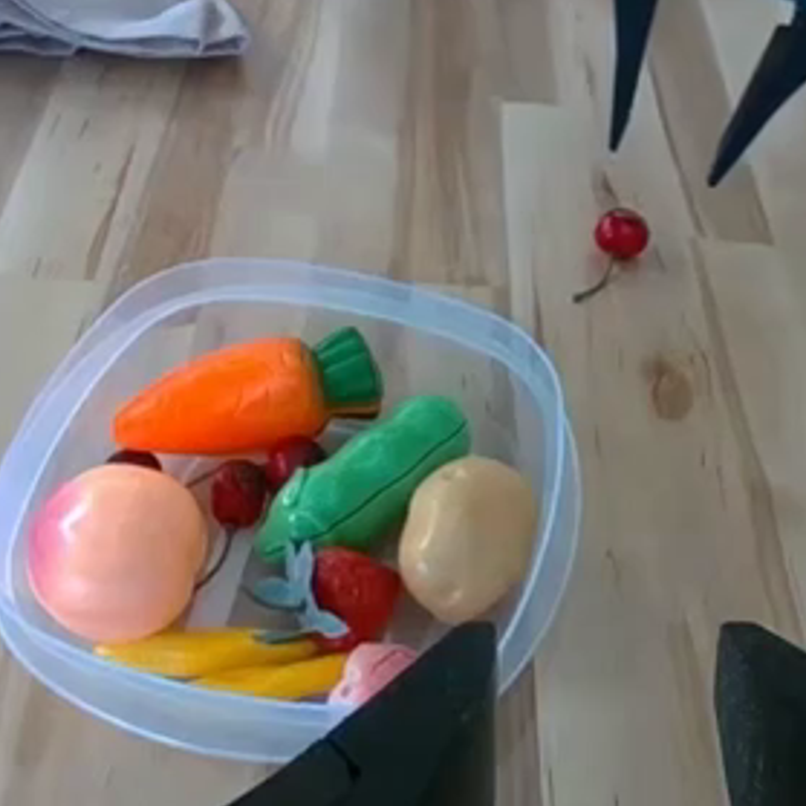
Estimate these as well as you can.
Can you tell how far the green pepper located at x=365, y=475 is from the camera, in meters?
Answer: 0.316 m
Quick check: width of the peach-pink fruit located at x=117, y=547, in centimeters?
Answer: 5.3 cm
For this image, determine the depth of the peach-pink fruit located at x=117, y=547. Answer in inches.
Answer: 11.0 in
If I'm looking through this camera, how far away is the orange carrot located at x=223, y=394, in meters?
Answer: 0.318 m
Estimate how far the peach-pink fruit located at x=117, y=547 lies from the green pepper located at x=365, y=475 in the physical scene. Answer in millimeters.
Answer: 81 mm
